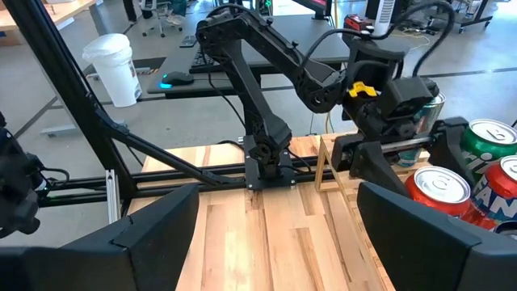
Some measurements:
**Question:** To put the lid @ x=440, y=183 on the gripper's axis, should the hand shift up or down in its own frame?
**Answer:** down

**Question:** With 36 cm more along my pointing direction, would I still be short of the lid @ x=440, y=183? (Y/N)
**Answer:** N

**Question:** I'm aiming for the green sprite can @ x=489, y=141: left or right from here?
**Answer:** right

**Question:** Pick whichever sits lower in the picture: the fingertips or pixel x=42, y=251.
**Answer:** pixel x=42, y=251

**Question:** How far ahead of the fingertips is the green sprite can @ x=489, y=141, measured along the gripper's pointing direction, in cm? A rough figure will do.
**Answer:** 22 cm

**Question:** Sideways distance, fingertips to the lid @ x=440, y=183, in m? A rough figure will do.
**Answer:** 0.19 m right

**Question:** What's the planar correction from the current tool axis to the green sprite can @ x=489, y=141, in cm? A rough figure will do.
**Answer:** 29 cm right, 5 cm down

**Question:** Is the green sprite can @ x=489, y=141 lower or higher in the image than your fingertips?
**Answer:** higher

